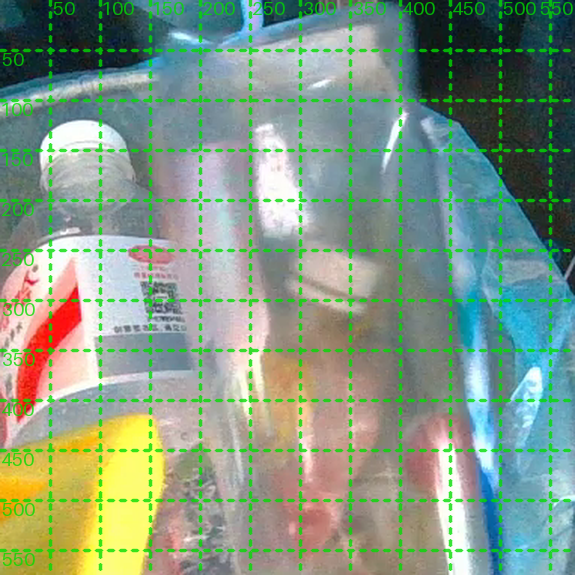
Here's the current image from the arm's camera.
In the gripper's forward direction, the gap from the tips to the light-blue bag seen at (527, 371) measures 5 cm.
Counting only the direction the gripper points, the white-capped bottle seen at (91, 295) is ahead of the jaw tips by 7 cm.
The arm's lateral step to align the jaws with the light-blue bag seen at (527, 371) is 4 cm to the right.
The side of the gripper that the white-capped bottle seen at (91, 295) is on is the left.
